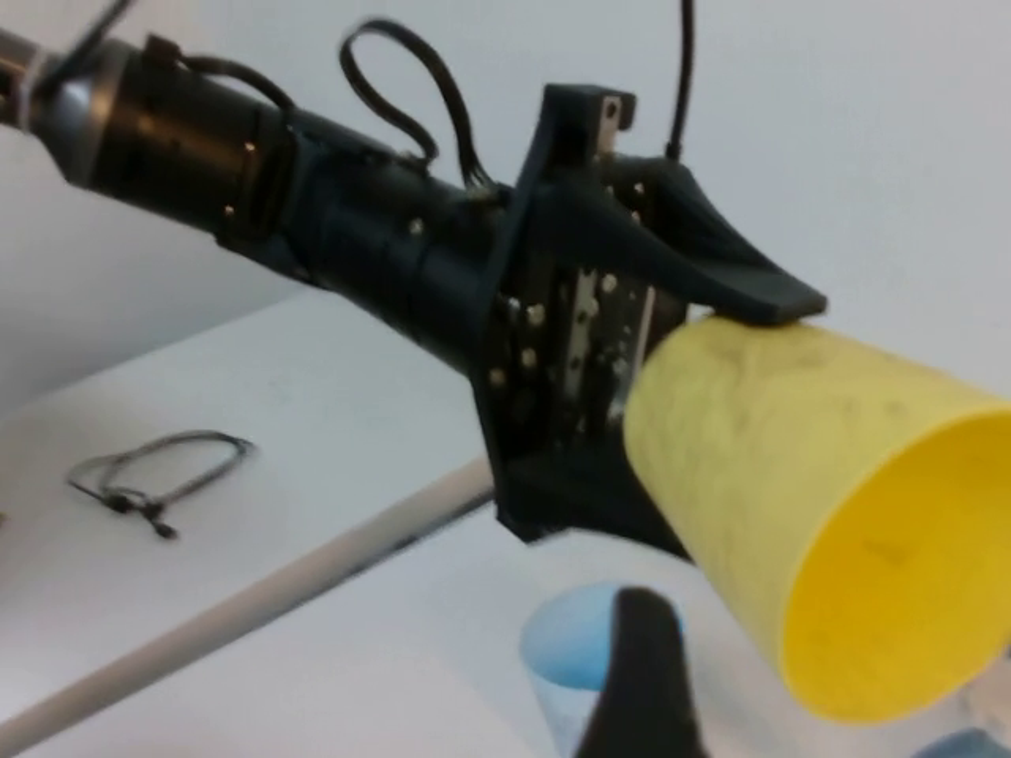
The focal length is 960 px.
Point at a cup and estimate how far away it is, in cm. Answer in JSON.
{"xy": [820, 490], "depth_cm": 17.6}
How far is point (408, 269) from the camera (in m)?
0.296
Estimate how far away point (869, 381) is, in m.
0.193
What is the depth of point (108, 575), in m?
0.751
